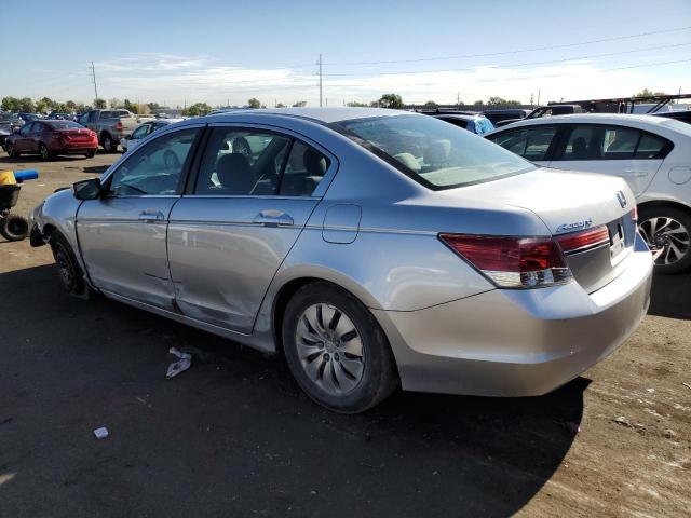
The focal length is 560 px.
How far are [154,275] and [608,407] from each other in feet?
10.1

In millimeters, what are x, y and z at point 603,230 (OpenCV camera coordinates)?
(1284, -143, 2799)

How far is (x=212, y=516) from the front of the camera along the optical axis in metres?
2.43

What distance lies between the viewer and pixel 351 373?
3043mm

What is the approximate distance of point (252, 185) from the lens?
11.4 feet

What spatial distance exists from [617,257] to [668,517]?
1.26 metres

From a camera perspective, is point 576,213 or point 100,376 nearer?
point 576,213

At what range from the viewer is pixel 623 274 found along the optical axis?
2955mm

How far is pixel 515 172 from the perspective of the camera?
335cm

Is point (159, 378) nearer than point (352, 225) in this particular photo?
No

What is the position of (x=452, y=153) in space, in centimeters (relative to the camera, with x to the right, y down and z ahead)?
(65, -64, 341)

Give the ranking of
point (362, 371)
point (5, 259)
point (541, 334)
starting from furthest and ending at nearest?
point (5, 259)
point (362, 371)
point (541, 334)

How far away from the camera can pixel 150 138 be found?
167 inches

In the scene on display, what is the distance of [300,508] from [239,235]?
5.18 feet

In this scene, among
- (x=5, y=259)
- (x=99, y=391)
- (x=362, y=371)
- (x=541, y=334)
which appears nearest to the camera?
(x=541, y=334)

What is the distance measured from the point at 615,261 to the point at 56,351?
3.86 meters

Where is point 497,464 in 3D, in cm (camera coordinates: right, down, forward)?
(73, 99, 271)

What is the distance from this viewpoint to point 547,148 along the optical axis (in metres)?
6.34

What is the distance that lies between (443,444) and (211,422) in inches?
51.0

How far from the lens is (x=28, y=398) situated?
3.51m

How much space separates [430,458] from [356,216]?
1260 mm

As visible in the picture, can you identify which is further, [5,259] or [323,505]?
[5,259]

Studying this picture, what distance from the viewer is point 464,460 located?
2.76 m
